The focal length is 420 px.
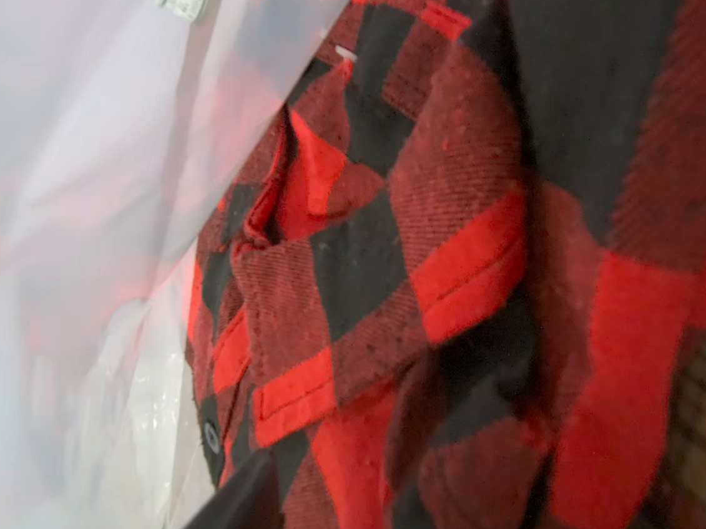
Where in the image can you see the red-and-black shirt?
(430, 278)

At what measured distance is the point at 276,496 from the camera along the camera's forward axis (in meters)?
0.097

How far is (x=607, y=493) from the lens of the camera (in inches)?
2.48

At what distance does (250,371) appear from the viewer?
16.1 centimetres

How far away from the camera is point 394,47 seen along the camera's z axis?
0.340ft

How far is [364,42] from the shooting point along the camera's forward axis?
0.118 metres

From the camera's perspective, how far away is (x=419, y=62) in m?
0.099
